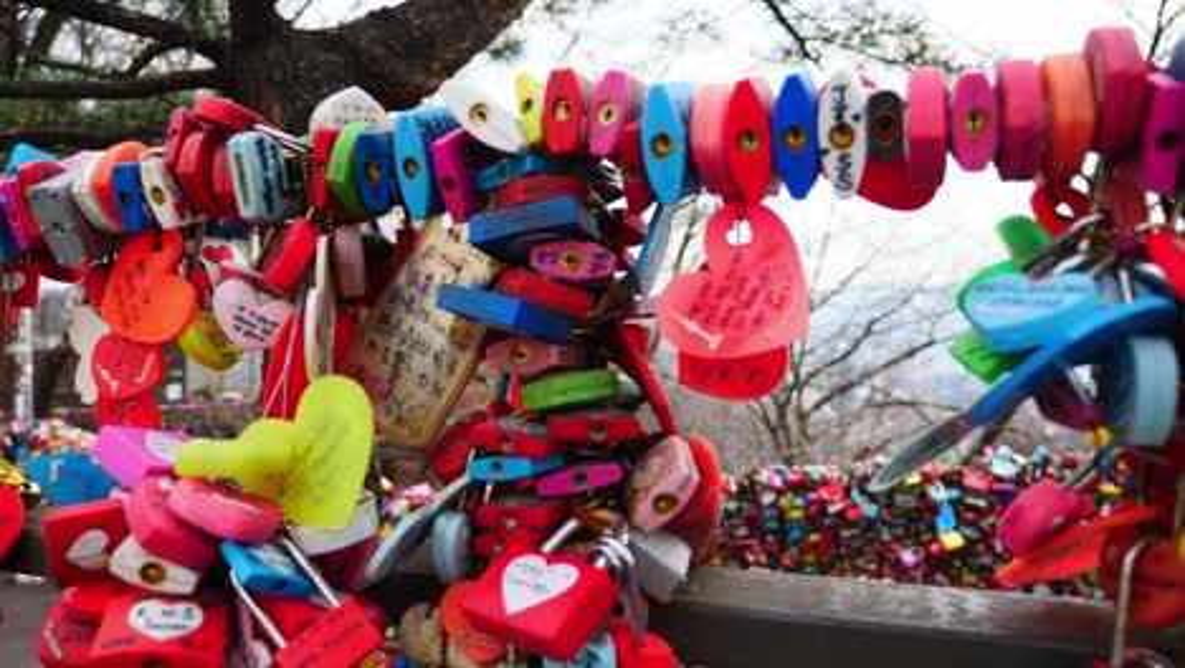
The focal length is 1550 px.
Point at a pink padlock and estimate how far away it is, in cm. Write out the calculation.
Pixel: (226, 512)
Opposite edges: (168, 497), (279, 527)
Apparent span = √((279 - 168)² + (527 - 497)²) = 115 px
True span ≈ 5.0 cm
Distance from the camera = focal length × true span / apparent span = 1550 × 5.0 / 115 = 67.4 cm
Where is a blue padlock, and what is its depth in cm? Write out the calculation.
Pixel: (502, 312)
Opposite edges: (436, 294), (568, 332)
Apparent span = √((568 - 436)² + (332 - 294)²) = 137 px
True span ≈ 5.8 cm
Distance from the camera = focal length × true span / apparent span = 1550 × 5.8 / 137 = 65.6 cm
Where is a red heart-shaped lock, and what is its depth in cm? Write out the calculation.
Pixel: (738, 289)
Opposite edges: (695, 355), (781, 221)
Apparent span = √((781 - 695)² + (355 - 221)²) = 159 px
True span ≈ 6.5 cm
Distance from the camera = focal length × true span / apparent span = 1550 × 6.5 / 159 = 63.4 cm
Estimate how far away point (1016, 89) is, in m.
0.598
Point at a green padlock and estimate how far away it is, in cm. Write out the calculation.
Pixel: (570, 390)
Opposite edges: (522, 398), (619, 383)
Apparent span = √((619 - 522)² + (398 - 383)²) = 98 px
True span ≈ 4.2 cm
Distance from the camera = focal length × true span / apparent span = 1550 × 4.2 / 98 = 66.4 cm
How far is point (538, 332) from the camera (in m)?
0.662
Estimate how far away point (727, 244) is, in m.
0.645
